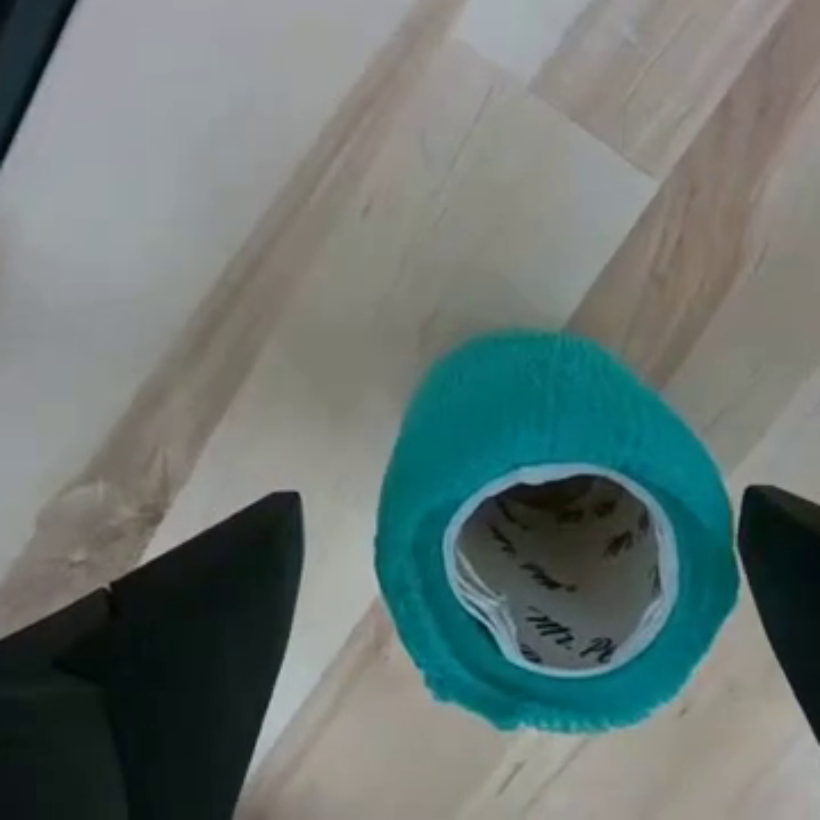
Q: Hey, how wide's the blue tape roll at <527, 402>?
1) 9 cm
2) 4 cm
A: 2) 4 cm
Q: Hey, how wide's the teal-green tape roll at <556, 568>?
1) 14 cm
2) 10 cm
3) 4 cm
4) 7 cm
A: 3) 4 cm
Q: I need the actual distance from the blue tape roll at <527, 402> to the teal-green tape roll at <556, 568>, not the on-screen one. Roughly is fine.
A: 3 cm
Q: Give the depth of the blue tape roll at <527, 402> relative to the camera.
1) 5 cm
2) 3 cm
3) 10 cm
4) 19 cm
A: 3) 10 cm
